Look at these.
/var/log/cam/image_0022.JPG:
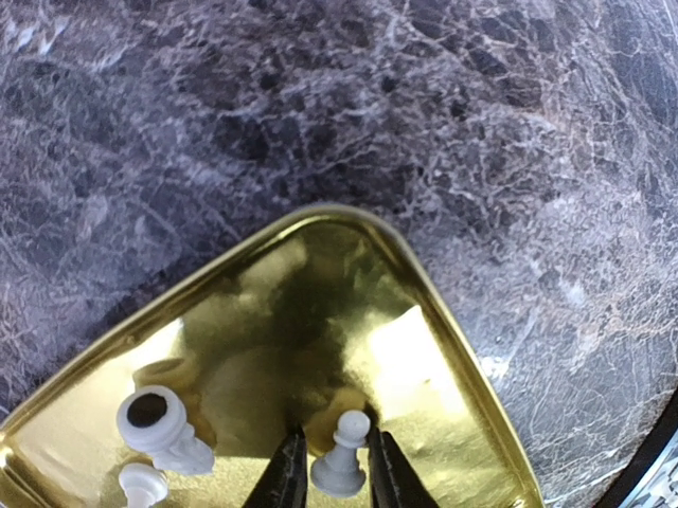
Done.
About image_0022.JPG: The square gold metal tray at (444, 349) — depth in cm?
8.7
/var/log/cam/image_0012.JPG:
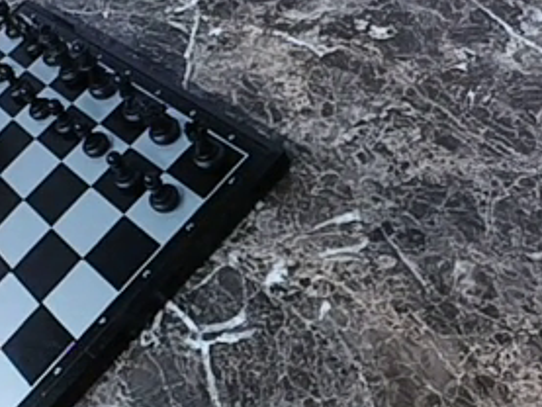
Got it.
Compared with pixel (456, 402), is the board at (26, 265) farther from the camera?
yes
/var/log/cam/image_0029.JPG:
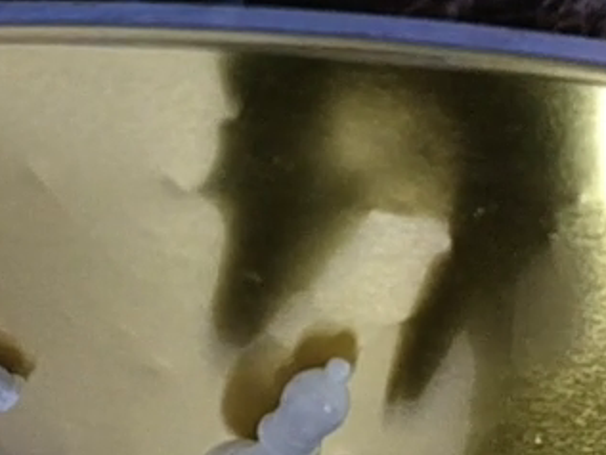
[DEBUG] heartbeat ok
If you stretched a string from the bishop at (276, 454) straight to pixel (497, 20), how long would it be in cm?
7.2
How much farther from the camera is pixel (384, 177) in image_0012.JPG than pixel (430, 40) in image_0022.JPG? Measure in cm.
27.0
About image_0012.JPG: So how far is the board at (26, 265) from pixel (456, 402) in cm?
22.8
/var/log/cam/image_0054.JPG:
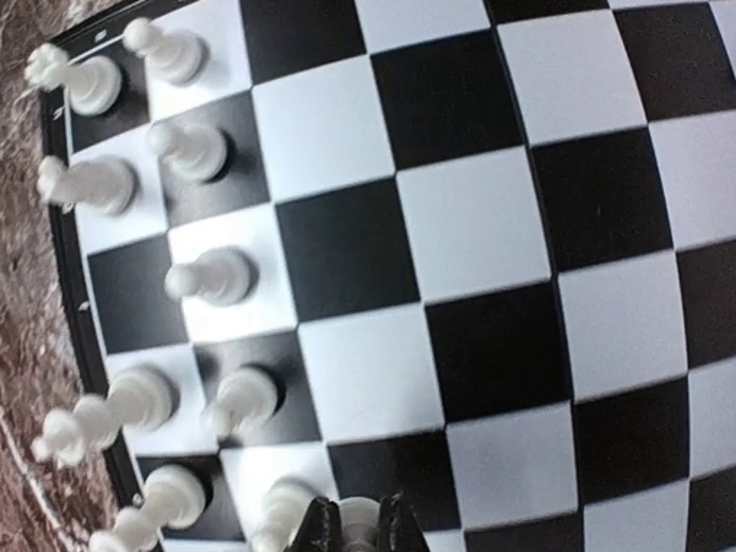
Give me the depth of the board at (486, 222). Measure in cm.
11.4
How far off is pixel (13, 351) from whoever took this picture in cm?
16.1
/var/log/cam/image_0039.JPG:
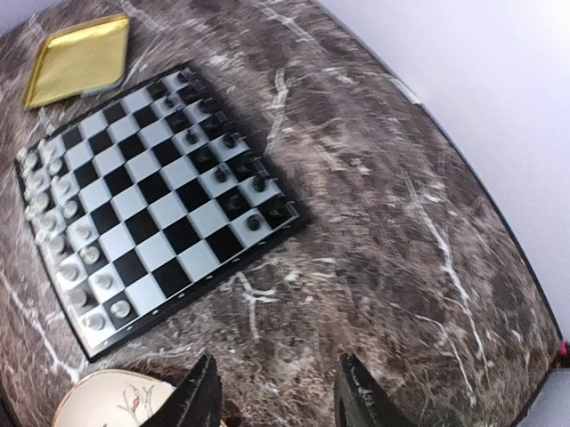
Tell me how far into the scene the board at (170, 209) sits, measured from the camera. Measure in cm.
30.7
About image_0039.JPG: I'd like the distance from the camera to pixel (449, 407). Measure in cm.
28.8
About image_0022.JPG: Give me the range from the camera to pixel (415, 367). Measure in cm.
8.7
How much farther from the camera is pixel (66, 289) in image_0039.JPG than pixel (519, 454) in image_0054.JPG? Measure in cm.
14.5
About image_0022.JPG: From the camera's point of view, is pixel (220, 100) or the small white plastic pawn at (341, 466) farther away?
small white plastic pawn at (341, 466)
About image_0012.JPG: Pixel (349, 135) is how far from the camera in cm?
35.5
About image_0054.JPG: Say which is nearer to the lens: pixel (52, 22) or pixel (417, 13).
pixel (417, 13)
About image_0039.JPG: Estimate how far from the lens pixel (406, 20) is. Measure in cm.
38.9
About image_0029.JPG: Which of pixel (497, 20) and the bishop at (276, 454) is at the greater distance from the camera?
bishop at (276, 454)
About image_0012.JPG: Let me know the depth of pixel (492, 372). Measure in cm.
27.0
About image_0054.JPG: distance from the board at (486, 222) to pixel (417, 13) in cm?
5.5
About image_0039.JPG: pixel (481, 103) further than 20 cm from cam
yes
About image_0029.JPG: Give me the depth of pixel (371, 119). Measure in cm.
6.6
